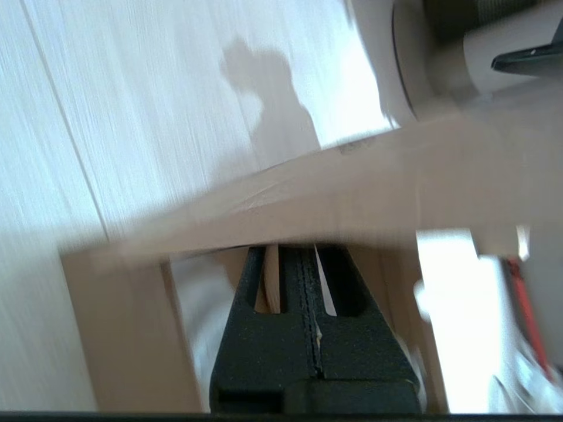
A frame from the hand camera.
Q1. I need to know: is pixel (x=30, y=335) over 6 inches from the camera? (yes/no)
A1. yes

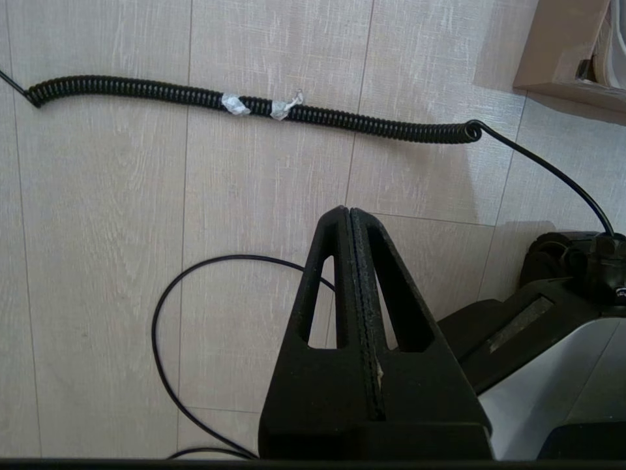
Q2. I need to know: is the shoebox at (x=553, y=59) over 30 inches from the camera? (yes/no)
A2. no

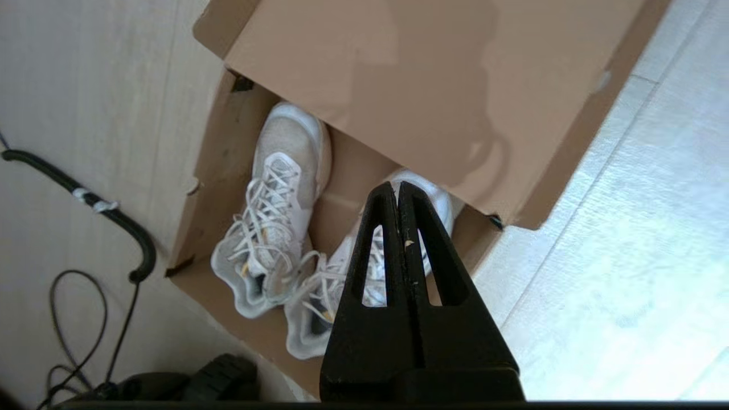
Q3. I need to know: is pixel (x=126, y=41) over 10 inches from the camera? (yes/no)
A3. yes

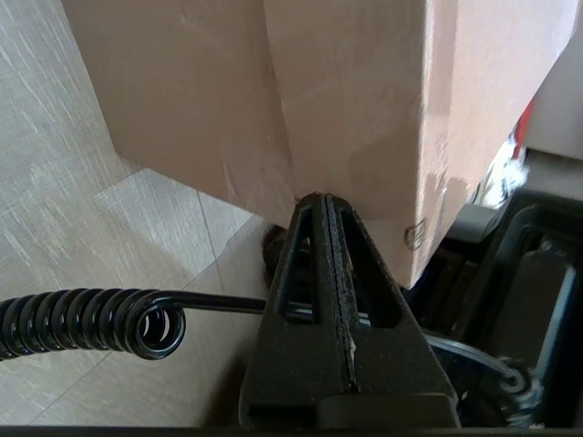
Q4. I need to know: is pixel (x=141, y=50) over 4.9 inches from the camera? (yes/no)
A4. yes

